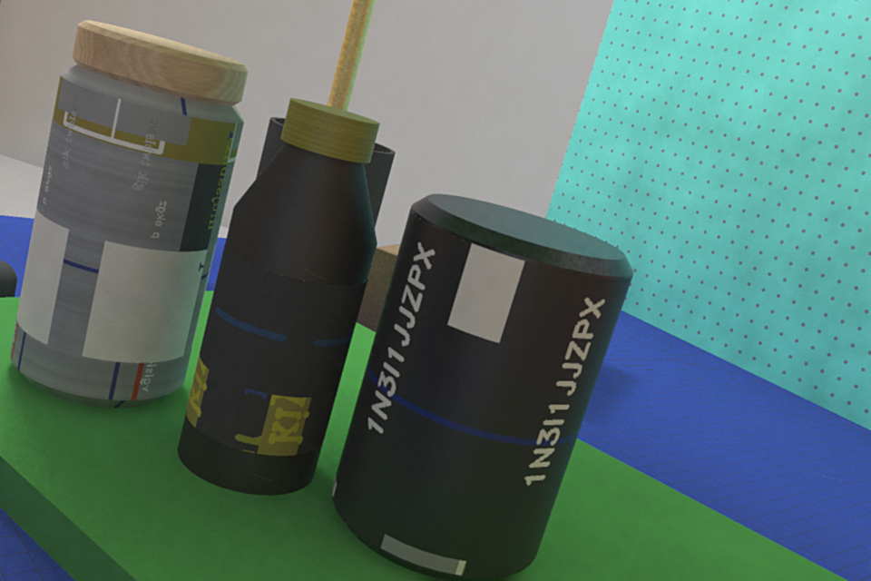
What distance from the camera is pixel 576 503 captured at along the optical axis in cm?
36.3

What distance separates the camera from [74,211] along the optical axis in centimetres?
30.3

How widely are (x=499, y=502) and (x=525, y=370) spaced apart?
1.70 inches

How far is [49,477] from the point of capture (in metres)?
0.273

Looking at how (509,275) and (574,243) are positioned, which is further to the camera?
(574,243)

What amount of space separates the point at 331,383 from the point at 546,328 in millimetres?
83

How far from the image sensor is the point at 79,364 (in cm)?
31.5

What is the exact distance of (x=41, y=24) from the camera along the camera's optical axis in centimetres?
411.7

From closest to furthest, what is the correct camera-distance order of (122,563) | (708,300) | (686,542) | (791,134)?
1. (122,563)
2. (686,542)
3. (791,134)
4. (708,300)

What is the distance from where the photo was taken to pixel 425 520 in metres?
0.272

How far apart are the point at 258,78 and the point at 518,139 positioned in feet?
3.914

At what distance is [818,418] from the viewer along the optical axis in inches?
26.27

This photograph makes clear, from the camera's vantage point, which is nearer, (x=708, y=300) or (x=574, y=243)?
(x=574, y=243)

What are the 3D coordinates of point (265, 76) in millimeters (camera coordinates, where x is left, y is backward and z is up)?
(756, -3977, 950)

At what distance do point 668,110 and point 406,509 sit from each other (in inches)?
25.21

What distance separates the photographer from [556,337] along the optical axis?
260 millimetres

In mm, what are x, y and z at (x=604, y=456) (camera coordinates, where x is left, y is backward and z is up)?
(-80, -424, -78)
